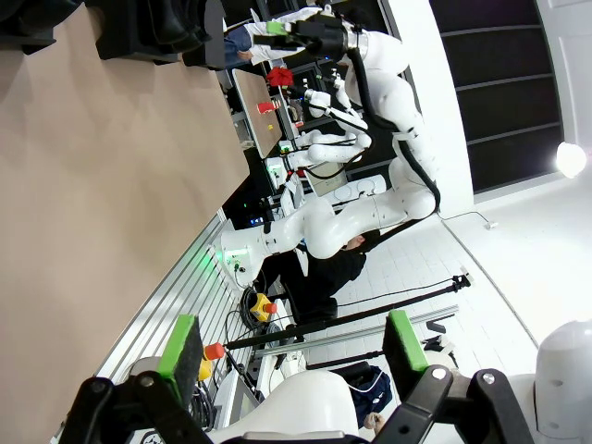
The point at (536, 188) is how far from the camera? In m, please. Somewhere near 3.452 meters.
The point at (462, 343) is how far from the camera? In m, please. Somewhere near 2.267 meters.
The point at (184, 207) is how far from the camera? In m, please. Somewhere near 0.668 meters.
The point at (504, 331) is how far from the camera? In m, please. Somewhere near 2.159 meters.
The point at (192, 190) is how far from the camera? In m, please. Somewhere near 0.724 meters.
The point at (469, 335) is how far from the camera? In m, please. Somewhere near 2.305 meters.
